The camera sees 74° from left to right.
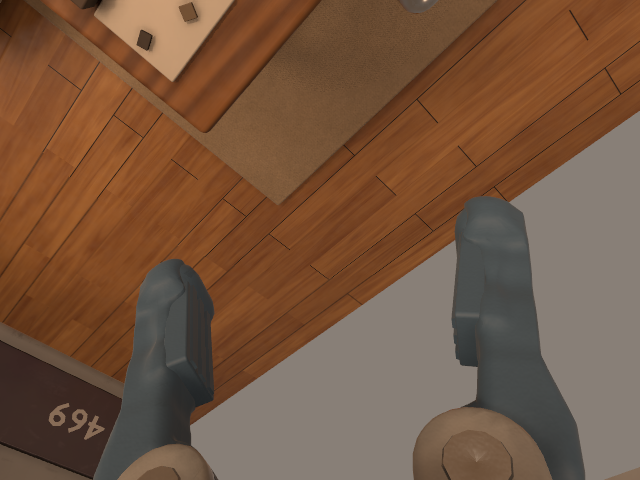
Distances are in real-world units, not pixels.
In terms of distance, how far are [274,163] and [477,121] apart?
80.4 centimetres

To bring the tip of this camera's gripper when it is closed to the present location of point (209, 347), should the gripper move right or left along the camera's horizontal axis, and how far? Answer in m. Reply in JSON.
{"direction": "left", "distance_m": 0.031}

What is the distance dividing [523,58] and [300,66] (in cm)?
78.5

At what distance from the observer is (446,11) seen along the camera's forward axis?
137.8 cm

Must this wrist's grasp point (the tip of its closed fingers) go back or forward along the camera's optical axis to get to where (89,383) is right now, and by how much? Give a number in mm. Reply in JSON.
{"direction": "forward", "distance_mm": 167}

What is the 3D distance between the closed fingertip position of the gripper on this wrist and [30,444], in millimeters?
237

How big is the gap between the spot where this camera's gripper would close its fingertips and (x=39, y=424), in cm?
23.9

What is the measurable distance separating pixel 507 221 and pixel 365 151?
5.352 feet

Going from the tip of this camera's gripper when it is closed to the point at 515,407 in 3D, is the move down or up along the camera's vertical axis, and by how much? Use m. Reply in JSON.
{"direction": "down", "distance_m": 0.021}

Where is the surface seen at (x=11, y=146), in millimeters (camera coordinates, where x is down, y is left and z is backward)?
(-376, 1242, -1693)

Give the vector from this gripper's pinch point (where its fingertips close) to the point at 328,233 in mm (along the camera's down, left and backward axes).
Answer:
(-35, -37, -1791)

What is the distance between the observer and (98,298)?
2163mm

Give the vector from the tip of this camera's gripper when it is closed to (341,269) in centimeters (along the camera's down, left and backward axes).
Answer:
(13.7, -10.2, -191.0)

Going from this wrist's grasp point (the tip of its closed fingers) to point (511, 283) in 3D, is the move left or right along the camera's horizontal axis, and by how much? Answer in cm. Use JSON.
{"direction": "right", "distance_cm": 3.8}

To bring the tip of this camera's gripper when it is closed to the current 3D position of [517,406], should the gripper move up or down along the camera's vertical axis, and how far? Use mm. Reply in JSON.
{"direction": "down", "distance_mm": 20}

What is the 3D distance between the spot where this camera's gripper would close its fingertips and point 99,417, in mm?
244

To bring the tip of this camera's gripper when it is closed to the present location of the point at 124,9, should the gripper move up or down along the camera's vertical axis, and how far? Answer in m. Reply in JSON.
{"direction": "up", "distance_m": 0.394}

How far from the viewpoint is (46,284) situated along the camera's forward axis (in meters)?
2.113

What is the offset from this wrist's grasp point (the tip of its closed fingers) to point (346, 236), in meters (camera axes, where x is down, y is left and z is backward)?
(-0.021, -0.120, -1.800)

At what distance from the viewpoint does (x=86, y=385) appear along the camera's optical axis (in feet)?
0.939
